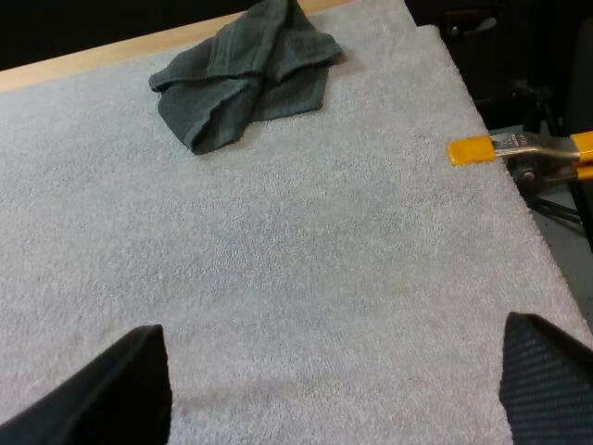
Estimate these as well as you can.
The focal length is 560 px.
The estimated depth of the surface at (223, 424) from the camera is 35.5 centimeters.
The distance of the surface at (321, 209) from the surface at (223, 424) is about 18.4 centimeters.
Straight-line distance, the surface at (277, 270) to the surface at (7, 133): 38.1 centimeters.
